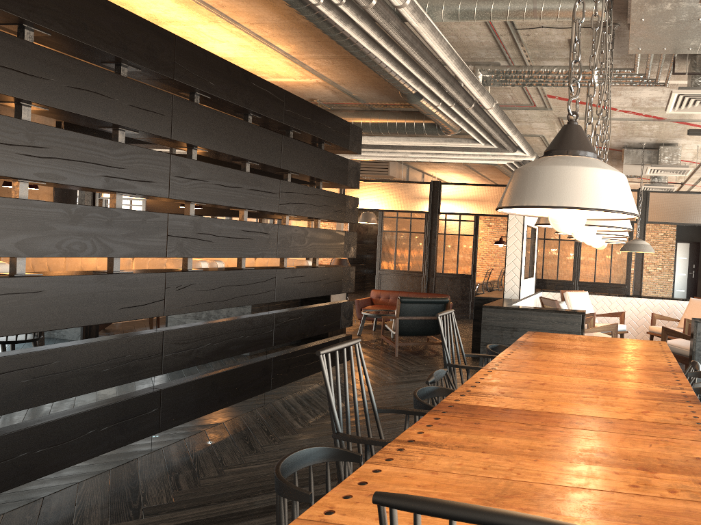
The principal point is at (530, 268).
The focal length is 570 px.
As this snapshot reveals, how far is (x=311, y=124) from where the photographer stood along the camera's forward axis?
533cm

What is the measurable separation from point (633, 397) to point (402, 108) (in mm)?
5200

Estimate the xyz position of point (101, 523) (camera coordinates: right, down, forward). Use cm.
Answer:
(-212, 127, 282)

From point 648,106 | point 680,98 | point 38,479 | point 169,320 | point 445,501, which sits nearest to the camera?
point 445,501

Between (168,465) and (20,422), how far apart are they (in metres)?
0.86

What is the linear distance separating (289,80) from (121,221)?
300 centimetres

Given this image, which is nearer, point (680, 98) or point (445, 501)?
point (445, 501)

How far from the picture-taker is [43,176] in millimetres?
2901

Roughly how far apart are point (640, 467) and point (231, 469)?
113 inches

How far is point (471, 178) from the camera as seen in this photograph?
13.0m

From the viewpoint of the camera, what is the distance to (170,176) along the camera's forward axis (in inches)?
146

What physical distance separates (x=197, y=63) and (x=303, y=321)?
8.01ft

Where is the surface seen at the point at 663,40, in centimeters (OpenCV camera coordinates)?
(84, -146, 365)

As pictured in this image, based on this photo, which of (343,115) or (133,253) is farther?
(343,115)

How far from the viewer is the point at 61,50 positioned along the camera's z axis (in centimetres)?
321

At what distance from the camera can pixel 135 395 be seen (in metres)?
3.57

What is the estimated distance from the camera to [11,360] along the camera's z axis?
2804 millimetres

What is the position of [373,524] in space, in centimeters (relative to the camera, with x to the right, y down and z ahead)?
(-37, 61, 135)

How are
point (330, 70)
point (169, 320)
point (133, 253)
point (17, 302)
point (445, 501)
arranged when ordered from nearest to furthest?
point (445, 501) < point (17, 302) < point (133, 253) < point (169, 320) < point (330, 70)

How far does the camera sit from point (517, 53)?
4.71 metres

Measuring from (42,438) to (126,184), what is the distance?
1.45 meters

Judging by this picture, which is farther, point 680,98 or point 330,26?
point 680,98

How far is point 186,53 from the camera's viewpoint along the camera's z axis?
379 cm
